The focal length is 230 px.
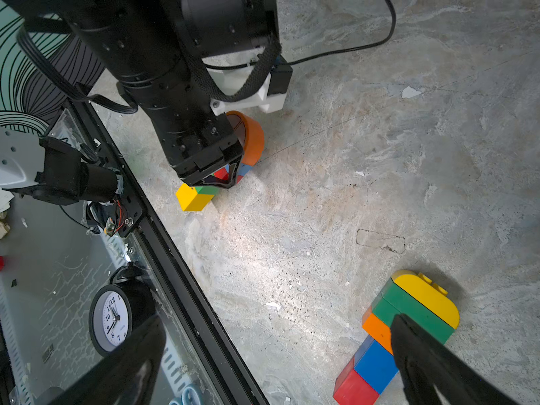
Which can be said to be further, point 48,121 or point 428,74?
point 48,121

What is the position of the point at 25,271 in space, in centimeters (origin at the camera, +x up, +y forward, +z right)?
(-15.2, 55.2, -58.0)

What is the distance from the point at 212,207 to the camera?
1.232 ft

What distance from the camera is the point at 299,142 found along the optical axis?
0.333 metres

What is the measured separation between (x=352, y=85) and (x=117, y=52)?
0.280 meters

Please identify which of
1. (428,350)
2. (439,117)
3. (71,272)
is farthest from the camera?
(71,272)

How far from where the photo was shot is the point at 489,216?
24.2cm

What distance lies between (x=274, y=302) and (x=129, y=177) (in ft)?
1.183

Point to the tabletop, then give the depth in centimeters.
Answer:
(484, 250), 24.0 centimeters

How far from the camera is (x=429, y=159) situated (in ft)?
0.883

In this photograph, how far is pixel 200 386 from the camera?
33.8 centimetres

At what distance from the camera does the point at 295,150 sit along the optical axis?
0.334 m

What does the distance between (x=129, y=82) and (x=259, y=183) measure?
0.214m

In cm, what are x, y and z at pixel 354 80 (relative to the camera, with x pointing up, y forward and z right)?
(15.9, 31.4, 11.9)

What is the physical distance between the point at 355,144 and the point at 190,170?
0.213 m

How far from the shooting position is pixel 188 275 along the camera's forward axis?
37.6 centimetres

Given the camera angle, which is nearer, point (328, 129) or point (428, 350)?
point (428, 350)

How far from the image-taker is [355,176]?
298mm
